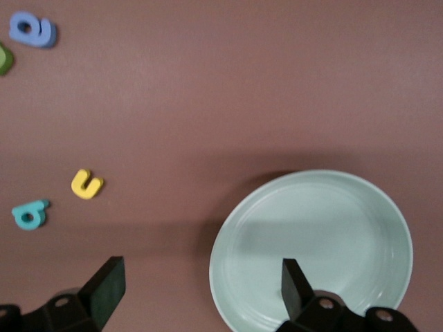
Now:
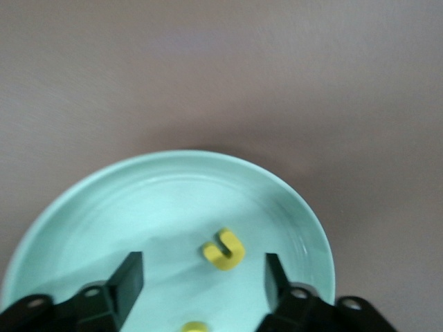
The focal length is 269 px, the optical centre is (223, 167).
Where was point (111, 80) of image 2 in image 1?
[316, 115]
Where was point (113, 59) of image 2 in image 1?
[322, 103]
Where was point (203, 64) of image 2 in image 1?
[372, 123]
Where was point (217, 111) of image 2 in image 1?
[368, 154]
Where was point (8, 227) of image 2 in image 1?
[222, 181]
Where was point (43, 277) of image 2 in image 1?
[239, 218]
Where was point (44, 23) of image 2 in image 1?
[294, 71]
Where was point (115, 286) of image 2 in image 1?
on the gripper
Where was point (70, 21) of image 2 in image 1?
[309, 74]
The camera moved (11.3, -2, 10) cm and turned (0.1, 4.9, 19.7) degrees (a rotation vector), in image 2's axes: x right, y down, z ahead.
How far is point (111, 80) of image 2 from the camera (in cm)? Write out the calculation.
In image 1: (316, 115)
Lens distortion: small
With the camera's turn undone = (316, 115) rotated by (-0.1, -4.9, -19.7) degrees = (269, 93)
Shift in x = 269 - 111 = 158 px
Pixels from centre = 269 - 223 = 46 px
Depth = (focal length · move right - pixels from centre · move ahead) / shift = (269 · 11.3 - 46 · 10) / 158 = (3039.7 - 460) / 158 = 2579.7 / 158 = 16.3 cm
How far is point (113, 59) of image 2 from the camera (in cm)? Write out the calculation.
In image 1: (322, 103)
Lens distortion: small
With the camera's turn undone = (322, 103) rotated by (-0.1, -4.9, -19.7) degrees = (271, 80)
Shift in x = 271 - 113 = 158 px
Pixels from centre = 271 - 223 = 48 px
Depth = (focal length · move right - pixels from centre · move ahead) / shift = (269 · 11.3 - 48 · 10) / 158 = (3039.7 - 480) / 158 = 2559.7 / 158 = 16.2 cm
